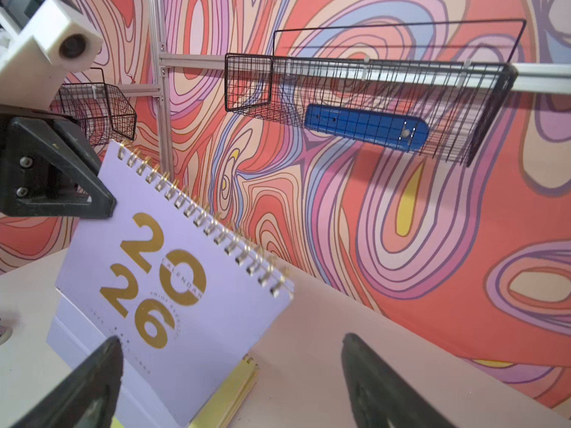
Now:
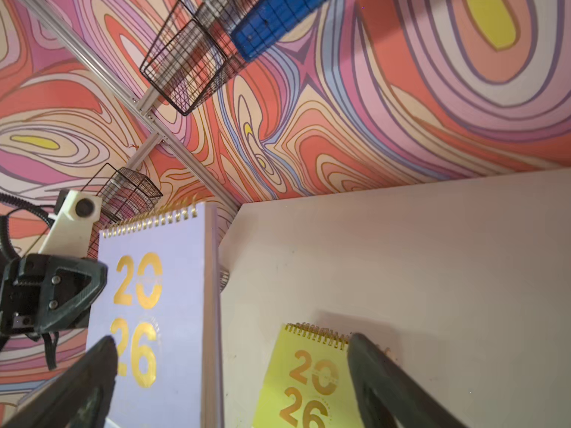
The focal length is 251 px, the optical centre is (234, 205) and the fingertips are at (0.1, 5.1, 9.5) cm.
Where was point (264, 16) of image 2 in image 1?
[338, 117]
